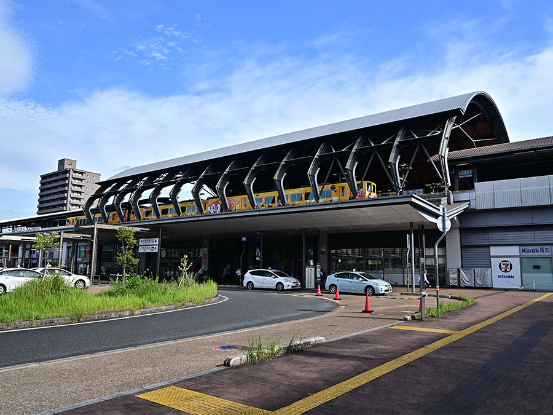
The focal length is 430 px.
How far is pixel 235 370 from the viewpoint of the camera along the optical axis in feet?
21.2

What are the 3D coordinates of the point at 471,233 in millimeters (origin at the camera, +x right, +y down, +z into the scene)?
(14066, 1861, 30672)

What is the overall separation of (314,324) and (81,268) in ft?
151

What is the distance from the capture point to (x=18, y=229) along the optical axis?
74062 millimetres

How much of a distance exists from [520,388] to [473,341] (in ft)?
11.7

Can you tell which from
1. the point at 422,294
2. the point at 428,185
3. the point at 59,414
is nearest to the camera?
the point at 59,414

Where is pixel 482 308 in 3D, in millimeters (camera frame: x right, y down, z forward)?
(7693, 3760, 15875)

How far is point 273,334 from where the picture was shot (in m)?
10.1

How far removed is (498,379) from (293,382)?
2.86 meters

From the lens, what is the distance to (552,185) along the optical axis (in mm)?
27297

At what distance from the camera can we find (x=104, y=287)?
2780cm

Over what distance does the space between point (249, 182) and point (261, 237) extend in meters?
4.63

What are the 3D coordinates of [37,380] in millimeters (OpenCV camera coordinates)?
(-3314, 2399, 5891)

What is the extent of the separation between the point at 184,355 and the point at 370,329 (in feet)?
16.8

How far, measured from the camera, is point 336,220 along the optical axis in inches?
1103

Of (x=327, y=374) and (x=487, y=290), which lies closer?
(x=327, y=374)

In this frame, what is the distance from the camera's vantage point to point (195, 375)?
6164 mm

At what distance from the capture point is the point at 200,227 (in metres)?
34.8

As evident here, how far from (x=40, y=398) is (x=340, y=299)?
53.6ft

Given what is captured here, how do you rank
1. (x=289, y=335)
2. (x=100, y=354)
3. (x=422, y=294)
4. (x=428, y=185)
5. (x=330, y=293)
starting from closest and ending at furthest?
(x=100, y=354) → (x=289, y=335) → (x=422, y=294) → (x=330, y=293) → (x=428, y=185)

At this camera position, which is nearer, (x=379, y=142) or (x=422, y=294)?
(x=422, y=294)

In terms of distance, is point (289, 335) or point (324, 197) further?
point (324, 197)

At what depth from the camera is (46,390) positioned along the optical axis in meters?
5.45
